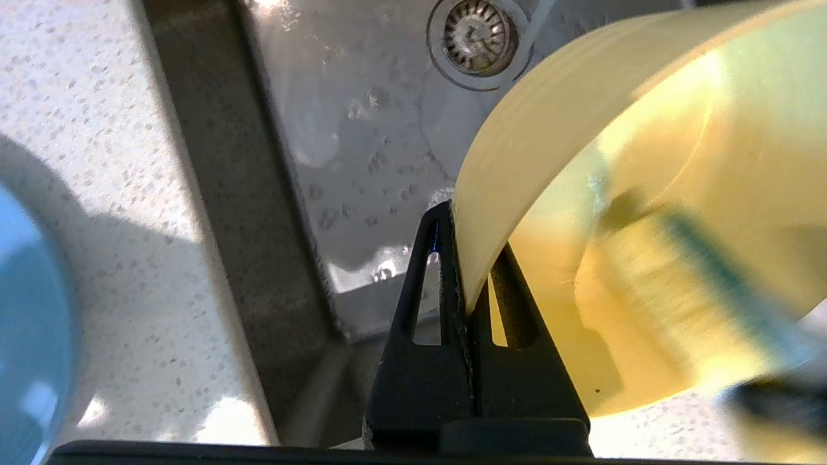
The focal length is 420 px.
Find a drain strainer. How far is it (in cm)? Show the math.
Pixel: (481, 34)
Edge pixels: (443, 33), (516, 41)
Span in the image = √((516 - 443)² + (41 - 33)²) = 73 px
Actual span ≈ 7.7 cm
Depth = focal length · actual span / span in the image = 420 · 7.7 / 73 = 44.3 cm
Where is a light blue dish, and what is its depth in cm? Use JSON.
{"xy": [39, 307], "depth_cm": 17.8}
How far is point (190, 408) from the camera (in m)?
0.200
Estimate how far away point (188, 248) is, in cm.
20.3
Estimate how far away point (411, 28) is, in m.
0.421
